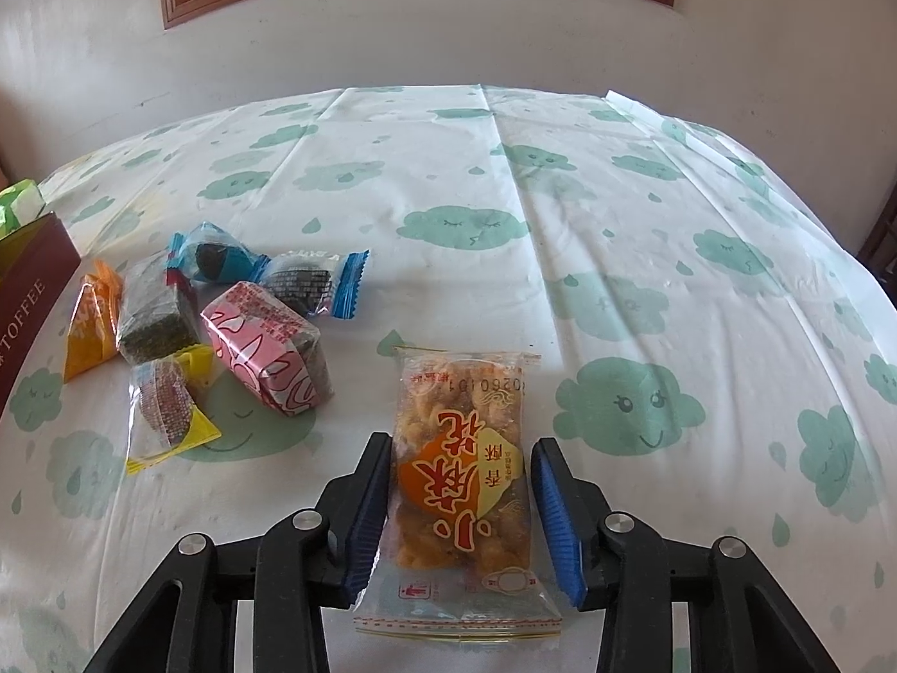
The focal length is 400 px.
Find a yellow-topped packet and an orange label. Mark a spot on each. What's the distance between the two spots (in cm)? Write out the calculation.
Yellow-topped packet: pixel (165, 426), depth: about 10.7 cm
Orange label: pixel (465, 469), depth: about 10.5 cm
Difference across the image: about 10.4 cm
Depth difference = 10.7 - 10.5 = 0.2 cm
Distance = sqrt(difference across the image^2 + depth difference^2) = sqrt(10.4^2 + 0.2^2) = 10.4 cm
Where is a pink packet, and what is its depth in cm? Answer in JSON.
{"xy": [272, 350], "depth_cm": 11.6}
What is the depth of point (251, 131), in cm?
33.9
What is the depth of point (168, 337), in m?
0.135
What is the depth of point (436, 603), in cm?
9.0
